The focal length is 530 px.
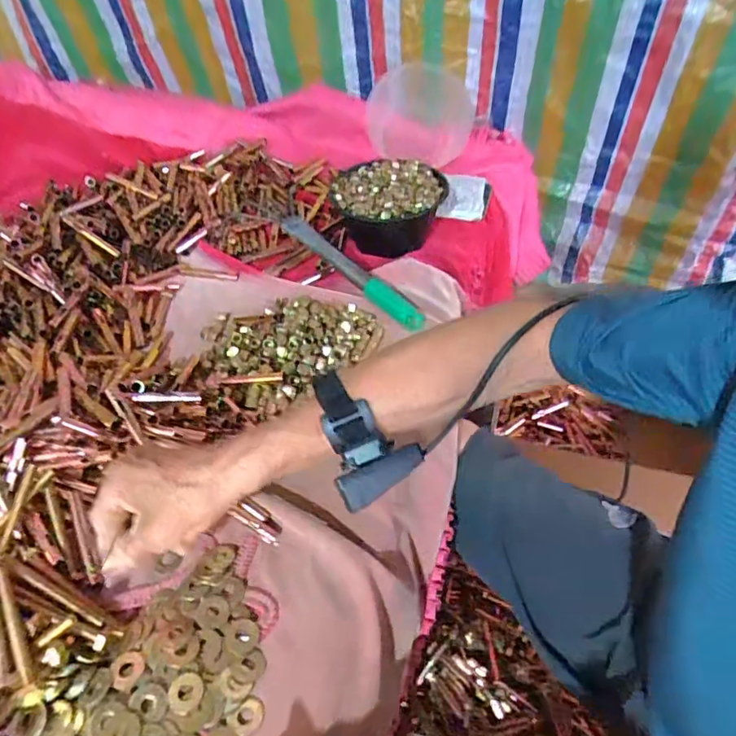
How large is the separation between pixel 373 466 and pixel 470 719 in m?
0.412

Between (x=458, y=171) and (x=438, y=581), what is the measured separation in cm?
64.9

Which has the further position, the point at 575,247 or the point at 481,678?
the point at 575,247

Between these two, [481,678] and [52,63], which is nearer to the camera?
[481,678]

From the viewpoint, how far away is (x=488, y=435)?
57.2 cm

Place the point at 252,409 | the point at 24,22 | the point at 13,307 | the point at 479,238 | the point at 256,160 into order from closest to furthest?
the point at 252,409
the point at 13,307
the point at 479,238
the point at 256,160
the point at 24,22

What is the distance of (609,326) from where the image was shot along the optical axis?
0.323 m

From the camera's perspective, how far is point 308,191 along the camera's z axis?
0.861 metres

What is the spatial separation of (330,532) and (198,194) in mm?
594

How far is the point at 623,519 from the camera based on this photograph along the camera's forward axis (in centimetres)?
54.8

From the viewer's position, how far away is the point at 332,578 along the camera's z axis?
0.441 m

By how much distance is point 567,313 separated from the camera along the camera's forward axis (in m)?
0.358

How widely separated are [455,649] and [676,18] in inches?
35.78

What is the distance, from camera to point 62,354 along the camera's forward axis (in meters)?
0.556

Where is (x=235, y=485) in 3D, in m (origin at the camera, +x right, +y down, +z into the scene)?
(-0.092, 0.082, 0.372)

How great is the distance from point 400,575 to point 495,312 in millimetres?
243

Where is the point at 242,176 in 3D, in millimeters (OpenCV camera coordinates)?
(-202, -308, 858)

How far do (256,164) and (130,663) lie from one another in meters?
0.739

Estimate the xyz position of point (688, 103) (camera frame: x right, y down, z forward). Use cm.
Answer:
(50.1, -41.3, 83.5)

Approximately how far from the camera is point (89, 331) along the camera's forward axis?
61.4 cm

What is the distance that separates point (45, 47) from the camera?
103.2 cm

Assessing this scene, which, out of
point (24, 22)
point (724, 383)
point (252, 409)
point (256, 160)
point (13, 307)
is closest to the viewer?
point (724, 383)

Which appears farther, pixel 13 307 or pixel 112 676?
pixel 13 307
